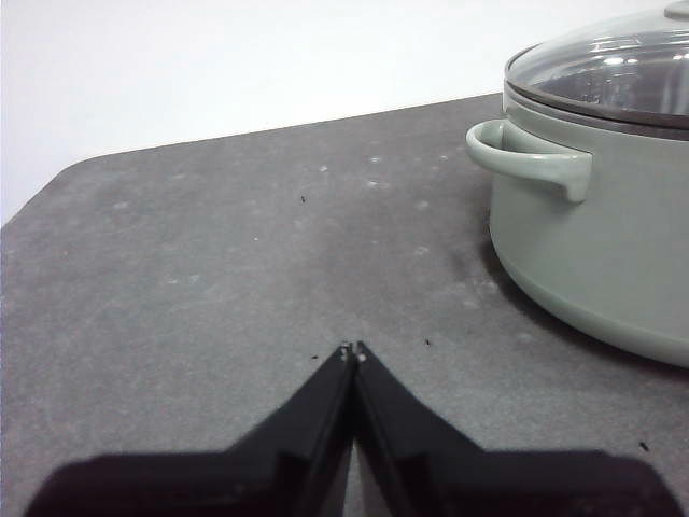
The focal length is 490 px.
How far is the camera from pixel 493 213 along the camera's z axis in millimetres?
330

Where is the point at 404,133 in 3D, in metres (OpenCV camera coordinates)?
(0.071, -0.172, 0.667)

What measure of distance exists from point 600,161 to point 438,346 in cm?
14.1

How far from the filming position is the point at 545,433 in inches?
9.58

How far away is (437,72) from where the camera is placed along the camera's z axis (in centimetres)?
75.9

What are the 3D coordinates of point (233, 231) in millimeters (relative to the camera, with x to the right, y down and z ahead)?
(-117, -28, 480)

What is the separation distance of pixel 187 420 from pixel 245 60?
58.7 cm

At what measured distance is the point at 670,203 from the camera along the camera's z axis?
20.9 cm

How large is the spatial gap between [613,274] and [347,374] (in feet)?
0.604

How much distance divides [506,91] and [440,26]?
20.09 inches

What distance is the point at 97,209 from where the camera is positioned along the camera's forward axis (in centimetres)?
57.4

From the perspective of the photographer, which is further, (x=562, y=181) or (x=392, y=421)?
(x=562, y=181)

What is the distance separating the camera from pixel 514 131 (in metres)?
0.268

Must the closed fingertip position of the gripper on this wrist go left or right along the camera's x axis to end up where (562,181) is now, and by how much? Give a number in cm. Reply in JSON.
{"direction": "right", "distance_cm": 9.9}

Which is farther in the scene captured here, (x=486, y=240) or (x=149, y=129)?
(x=149, y=129)

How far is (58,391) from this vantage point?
0.312m

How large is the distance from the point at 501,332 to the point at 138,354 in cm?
24.1

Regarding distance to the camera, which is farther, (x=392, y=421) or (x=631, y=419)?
(x=631, y=419)

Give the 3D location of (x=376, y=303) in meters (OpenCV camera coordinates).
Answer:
(0.017, 0.032, 0.351)

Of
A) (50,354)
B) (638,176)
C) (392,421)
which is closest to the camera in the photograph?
(392,421)

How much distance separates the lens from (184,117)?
29.48 inches

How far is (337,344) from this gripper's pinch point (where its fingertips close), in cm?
18.9

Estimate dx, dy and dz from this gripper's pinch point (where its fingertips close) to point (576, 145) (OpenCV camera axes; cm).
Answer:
(10.5, -8.0, 9.8)

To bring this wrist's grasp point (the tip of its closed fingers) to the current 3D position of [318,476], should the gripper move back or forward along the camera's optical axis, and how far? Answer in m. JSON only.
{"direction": "back", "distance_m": 0.053}

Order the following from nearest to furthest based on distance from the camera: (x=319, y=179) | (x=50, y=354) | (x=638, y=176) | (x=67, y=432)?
(x=638, y=176)
(x=67, y=432)
(x=50, y=354)
(x=319, y=179)

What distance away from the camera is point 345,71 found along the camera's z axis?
743 millimetres

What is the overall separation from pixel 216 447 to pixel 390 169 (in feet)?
1.253
